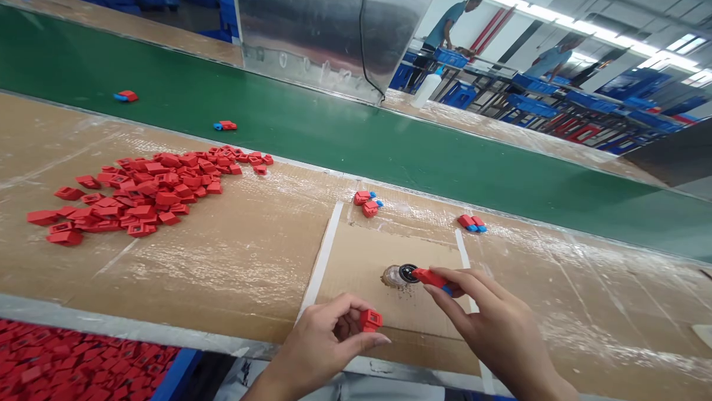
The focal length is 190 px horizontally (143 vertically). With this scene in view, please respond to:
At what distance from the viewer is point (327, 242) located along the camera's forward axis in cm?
31.4

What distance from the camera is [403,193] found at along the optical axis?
477 millimetres

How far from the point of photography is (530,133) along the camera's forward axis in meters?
1.274

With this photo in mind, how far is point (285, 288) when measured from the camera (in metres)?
0.246

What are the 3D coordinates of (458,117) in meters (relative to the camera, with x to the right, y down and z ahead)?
(0.524, -0.565, 1.083)

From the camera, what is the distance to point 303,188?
384 millimetres

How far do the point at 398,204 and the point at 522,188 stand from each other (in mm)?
538

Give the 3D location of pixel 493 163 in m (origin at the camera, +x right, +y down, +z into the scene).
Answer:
(0.510, -0.182, 0.788)

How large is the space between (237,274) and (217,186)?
0.203m

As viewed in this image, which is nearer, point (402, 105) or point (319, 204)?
point (319, 204)

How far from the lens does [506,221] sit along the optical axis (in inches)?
21.35

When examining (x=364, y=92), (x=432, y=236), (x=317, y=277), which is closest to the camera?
(x=317, y=277)

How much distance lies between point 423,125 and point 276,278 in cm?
90.8

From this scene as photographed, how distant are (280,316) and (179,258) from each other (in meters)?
0.175

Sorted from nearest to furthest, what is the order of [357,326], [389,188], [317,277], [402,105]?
[357,326] → [317,277] → [389,188] → [402,105]

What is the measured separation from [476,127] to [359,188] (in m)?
0.950

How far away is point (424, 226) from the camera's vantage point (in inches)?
16.48

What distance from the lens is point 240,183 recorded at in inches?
13.61

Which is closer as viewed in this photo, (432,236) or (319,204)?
(319,204)

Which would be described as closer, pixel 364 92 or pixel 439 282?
pixel 439 282

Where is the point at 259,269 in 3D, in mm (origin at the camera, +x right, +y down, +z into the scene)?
(-140, 133, 251)

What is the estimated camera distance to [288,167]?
420mm

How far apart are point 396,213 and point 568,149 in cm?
142.6
